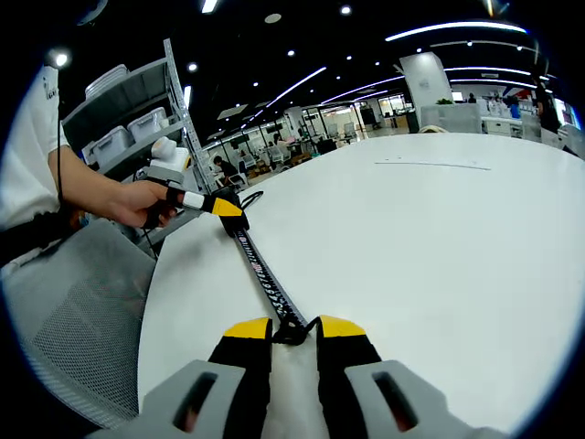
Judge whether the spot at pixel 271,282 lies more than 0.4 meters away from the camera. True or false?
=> False
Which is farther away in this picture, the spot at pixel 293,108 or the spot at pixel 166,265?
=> spot at pixel 293,108
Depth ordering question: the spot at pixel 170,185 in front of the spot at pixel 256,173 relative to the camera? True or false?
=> True
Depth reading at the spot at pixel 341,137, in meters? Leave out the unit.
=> 5.015
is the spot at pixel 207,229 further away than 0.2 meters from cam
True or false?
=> True
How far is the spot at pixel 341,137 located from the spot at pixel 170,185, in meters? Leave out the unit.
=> 5.561
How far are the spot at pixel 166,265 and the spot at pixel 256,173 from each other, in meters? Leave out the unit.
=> 5.386
